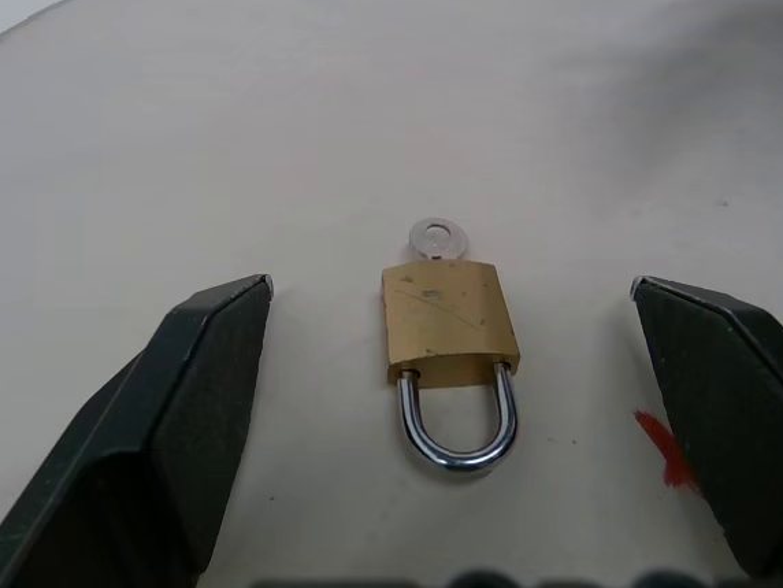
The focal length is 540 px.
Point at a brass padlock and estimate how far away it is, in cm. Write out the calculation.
Location: (446, 313)
Edge pixels: (387, 348), (516, 340)
Apparent size = sqrt((516 - 387)^2 + (348 - 340)^2) = 129 px
Actual size: about 2.2 cm
Distance from the camera = focal length * actual size / apparent size = 540 * 2.2 / 129 = 9.2 cm
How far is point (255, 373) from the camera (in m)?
0.088
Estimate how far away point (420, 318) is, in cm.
9.6
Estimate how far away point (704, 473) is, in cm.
7.5
